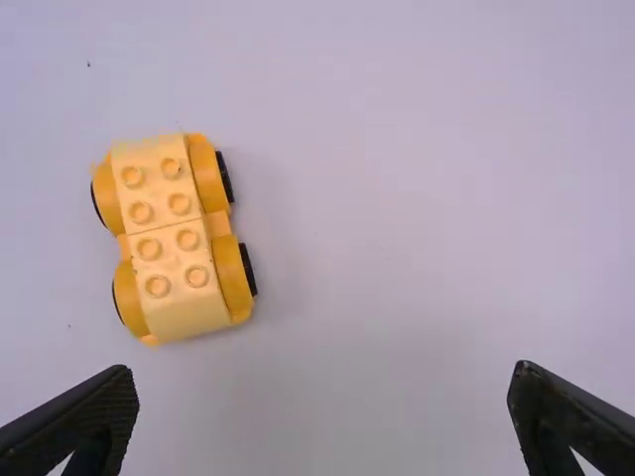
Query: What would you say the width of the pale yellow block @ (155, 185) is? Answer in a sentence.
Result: For the pale yellow block @ (155, 185), the width is 3 centimetres.
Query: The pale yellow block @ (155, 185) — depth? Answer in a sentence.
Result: The pale yellow block @ (155, 185) is at a depth of 16 centimetres.
